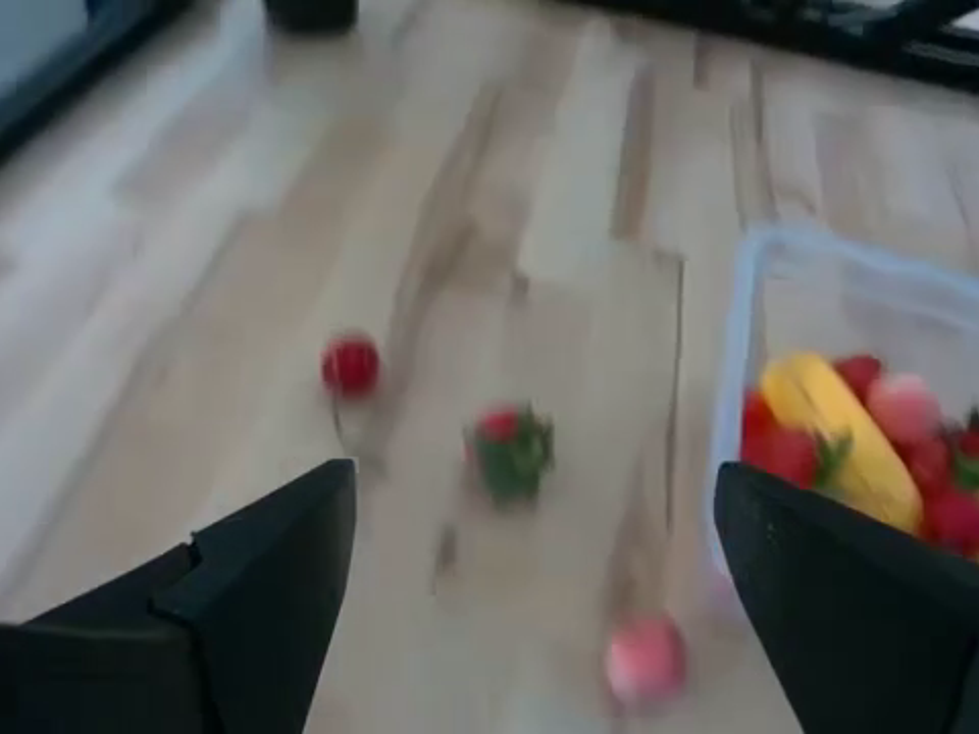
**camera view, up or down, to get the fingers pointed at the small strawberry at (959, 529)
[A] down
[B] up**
[A]

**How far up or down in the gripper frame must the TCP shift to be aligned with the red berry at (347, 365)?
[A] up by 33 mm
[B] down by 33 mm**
[B]

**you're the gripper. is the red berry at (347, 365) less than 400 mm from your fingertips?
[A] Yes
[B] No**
[A]

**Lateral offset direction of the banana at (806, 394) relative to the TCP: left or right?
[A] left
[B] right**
[B]

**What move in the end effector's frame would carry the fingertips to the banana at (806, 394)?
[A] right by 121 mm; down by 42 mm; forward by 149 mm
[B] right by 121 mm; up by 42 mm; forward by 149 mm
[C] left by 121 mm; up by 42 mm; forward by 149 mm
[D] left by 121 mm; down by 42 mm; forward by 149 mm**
[A]

